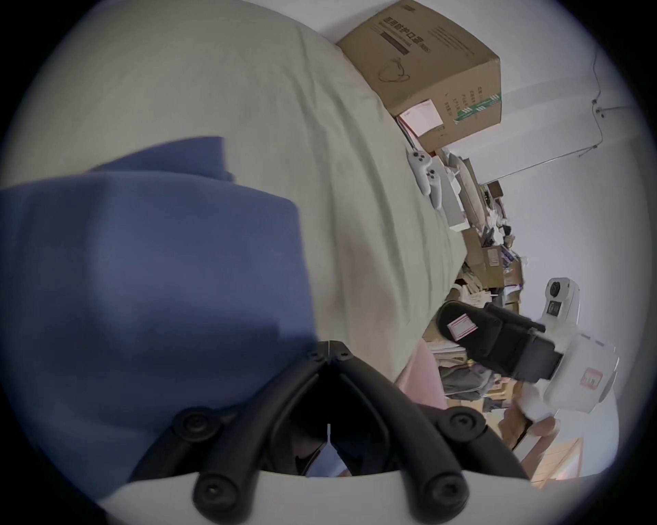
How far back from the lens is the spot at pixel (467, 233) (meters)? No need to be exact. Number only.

1.22

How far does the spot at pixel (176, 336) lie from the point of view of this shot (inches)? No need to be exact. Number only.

3

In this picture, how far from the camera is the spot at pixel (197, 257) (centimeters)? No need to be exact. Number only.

9

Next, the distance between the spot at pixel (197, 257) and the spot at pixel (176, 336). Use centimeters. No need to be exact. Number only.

4

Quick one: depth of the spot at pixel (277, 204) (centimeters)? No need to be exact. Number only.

12

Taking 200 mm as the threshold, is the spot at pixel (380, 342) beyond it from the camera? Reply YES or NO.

NO

